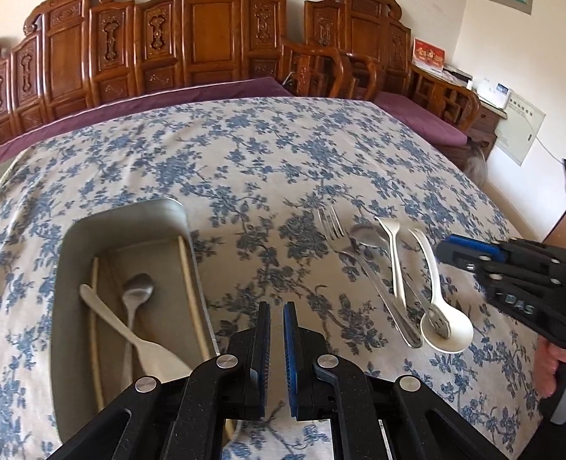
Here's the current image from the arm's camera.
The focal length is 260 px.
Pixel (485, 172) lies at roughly 141.1cm from the camera.
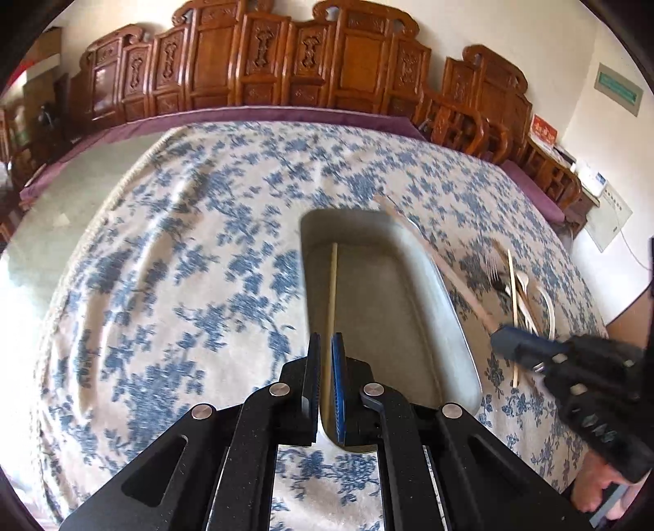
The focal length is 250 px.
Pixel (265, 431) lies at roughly 6.1cm from the camera.
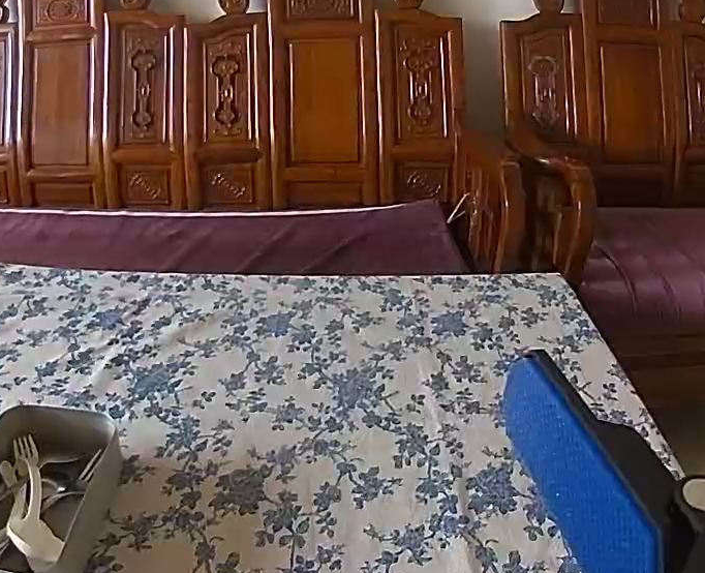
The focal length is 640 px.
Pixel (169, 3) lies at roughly 150.8cm from the camera.
